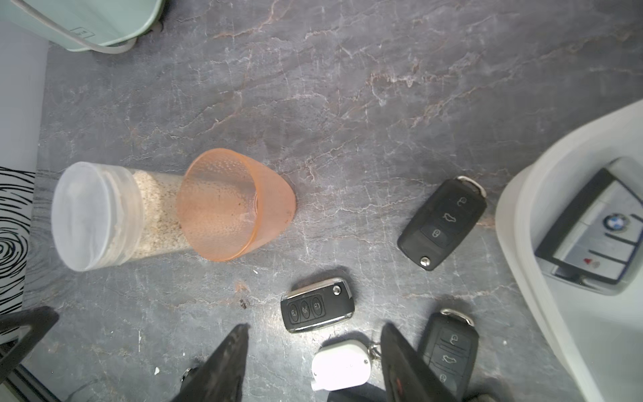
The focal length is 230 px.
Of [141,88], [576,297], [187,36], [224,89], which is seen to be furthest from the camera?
[141,88]

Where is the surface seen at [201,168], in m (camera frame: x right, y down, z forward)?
(-0.085, -0.022, 0.168)

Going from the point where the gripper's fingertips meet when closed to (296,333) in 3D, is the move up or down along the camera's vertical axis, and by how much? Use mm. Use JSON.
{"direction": "down", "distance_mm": 60}

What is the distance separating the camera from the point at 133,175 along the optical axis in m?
0.154

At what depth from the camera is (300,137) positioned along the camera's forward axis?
0.730ft

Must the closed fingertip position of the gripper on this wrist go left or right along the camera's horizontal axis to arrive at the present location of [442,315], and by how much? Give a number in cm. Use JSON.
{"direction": "right", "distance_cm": 9.4}

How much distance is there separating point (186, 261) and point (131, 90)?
0.241 meters

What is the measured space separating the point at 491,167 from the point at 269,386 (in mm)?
274

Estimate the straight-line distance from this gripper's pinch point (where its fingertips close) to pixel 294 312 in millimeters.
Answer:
113

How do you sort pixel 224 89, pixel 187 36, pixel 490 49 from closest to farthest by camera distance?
pixel 490 49 → pixel 224 89 → pixel 187 36

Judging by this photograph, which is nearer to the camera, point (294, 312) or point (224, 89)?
point (294, 312)

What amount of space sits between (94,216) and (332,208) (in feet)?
0.547

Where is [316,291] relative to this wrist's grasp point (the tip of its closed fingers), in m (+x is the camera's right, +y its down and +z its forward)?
(0.001, 0.023, 0.100)

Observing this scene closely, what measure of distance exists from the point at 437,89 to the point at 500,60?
0.143ft

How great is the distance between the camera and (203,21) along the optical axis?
0.889 feet

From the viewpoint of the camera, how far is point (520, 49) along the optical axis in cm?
16.2

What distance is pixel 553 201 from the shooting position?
143 mm

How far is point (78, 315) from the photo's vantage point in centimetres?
35.2

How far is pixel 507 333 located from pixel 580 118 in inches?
5.72

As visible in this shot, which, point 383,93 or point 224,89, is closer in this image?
point 383,93

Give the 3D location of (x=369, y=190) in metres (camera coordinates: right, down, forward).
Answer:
(0.048, -0.008, 0.198)

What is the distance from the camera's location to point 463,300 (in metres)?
0.170

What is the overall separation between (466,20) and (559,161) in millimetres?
133

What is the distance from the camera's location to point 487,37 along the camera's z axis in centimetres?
16.9

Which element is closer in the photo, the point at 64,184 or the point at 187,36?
the point at 64,184

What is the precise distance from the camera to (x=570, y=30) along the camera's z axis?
0.152 m

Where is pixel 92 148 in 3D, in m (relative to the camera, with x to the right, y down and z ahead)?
(-0.346, -0.075, 0.348)
